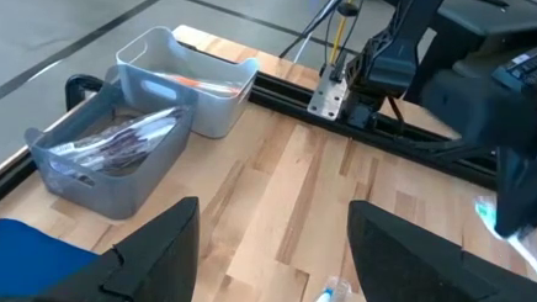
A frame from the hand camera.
**Do we move right or left to line up with the grey bin at 106,148?**
left

**if the hand moves 68 centimetres straight ahead, does it still fall short of the grey bin at 106,148
(yes/no)**
no

